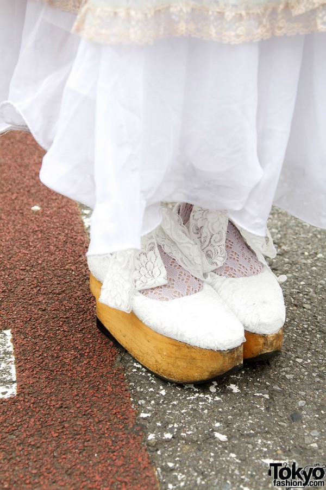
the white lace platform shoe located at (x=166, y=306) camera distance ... 111.3 centimetres
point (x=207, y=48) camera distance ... 99.0 centimetres
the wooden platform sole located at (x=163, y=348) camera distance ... 111.5 centimetres
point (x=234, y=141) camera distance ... 102.1 centimetres
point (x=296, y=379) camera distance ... 115.5 centimetres
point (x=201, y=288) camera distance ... 115.4 centimetres
